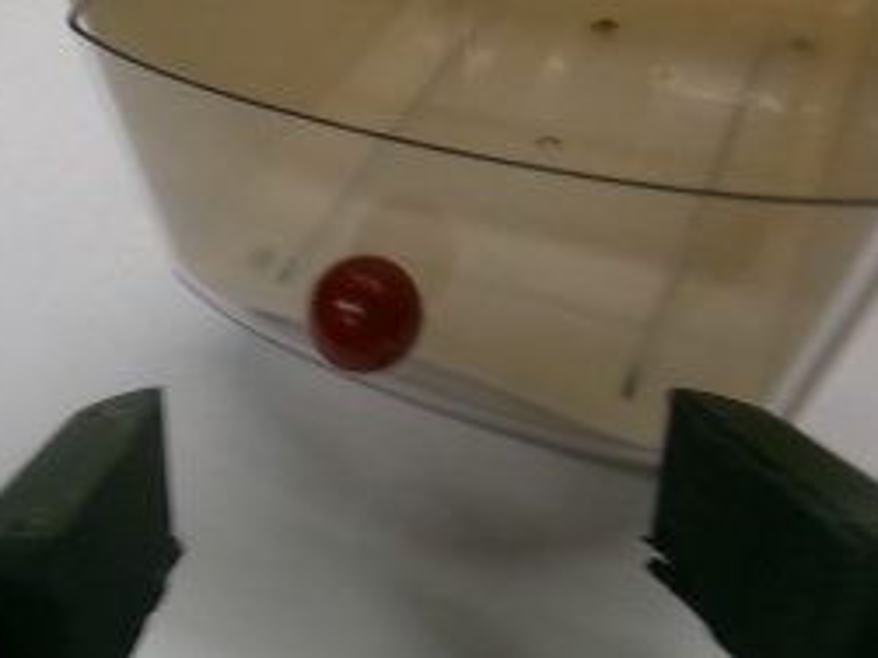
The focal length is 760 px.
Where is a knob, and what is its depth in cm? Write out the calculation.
Position in the image: (365, 313)
Edges: (365, 257), (365, 372)
Size in the image = 372 - 257 = 115 px
Physical size ≈ 1.8 cm
Distance = focal length × physical size / size in the image = 760 × 1.8 / 115 = 11.9 cm
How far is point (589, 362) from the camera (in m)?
0.16
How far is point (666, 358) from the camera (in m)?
0.16
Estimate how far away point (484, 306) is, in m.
0.17
